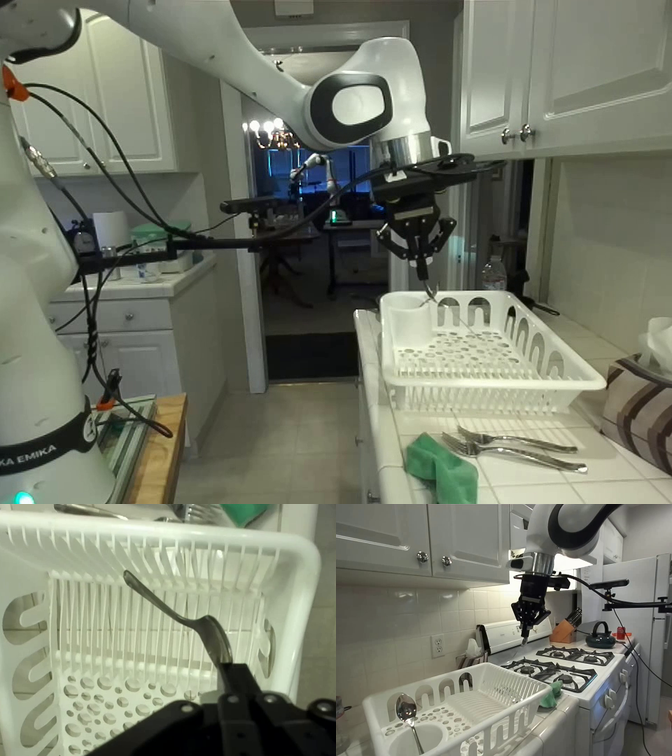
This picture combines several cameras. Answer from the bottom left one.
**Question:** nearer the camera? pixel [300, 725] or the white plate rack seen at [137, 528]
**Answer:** Pixel [300, 725] is the nearer one.

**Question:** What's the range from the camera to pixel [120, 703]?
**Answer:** Roughly 510 mm.

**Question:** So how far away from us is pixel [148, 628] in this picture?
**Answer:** 453 mm.

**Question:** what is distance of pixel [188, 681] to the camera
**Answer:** Around 465 mm.

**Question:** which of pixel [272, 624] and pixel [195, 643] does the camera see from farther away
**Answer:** Pixel [195, 643], by depth.

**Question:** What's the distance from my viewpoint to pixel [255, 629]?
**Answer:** Its depth is about 427 mm.

